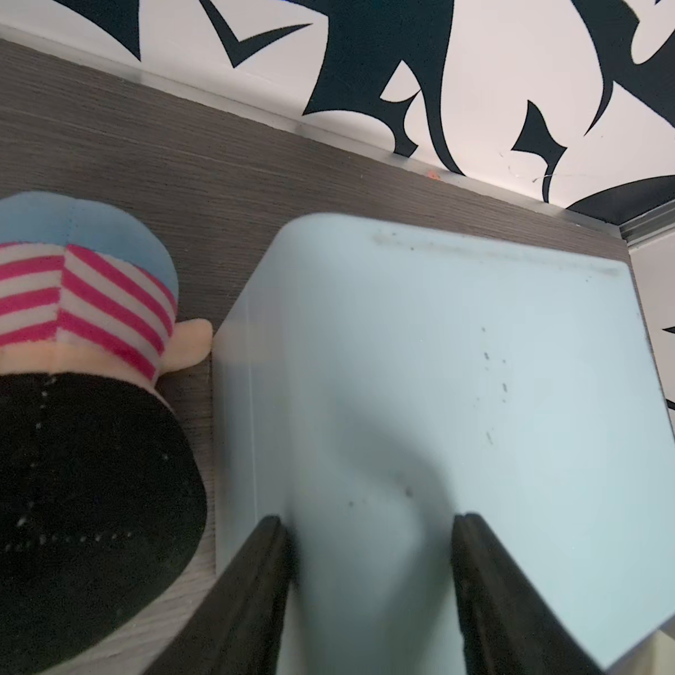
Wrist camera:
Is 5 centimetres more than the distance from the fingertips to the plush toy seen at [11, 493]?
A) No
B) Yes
A) No
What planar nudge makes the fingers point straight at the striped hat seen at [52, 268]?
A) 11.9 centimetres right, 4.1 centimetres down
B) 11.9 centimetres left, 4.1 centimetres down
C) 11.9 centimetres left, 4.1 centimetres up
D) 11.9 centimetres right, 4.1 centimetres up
C) 11.9 centimetres left, 4.1 centimetres up
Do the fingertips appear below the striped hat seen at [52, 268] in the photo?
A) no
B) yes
B) yes
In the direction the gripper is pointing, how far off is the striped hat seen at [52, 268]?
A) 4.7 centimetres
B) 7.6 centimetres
B) 7.6 centimetres
